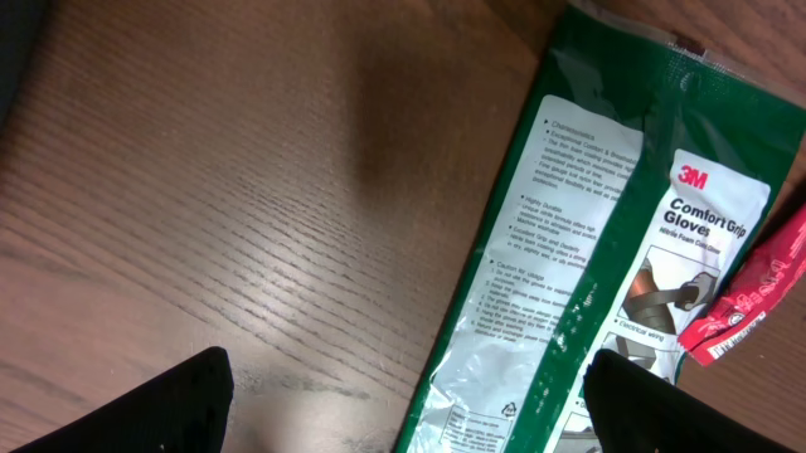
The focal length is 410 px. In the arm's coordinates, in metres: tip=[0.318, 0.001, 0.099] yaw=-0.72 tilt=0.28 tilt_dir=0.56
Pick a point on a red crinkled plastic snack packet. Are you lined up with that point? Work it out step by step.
Red crinkled plastic snack packet: at (768, 276)
Where the gripper would land: (386, 254)
Error right in the picture ≈ 0.189 m
Error up in the picture ≈ -0.010 m
Picture right, in the arm's axes = (cos(yaw), sin(yaw)) = (cos(-0.72), sin(-0.72)) = (0.752, -0.659)
Picture up, in the arm's axes = (-sin(yaw), cos(yaw)) = (0.659, 0.752)
Move = error right * picture right + error up * picture up = 0.189 * (0.752, -0.659) + (-0.010) * (0.659, 0.752) = (0.136, -0.132) m
Target = tip + move = (0.318, 0.001) + (0.136, -0.132) = (0.454, -0.131) m
Length of the move = sqrt(0.136^2 + (-0.132)^2) = 0.190 m
Lined up (within 0.02 m)? 0.190 >= 0.02, so no
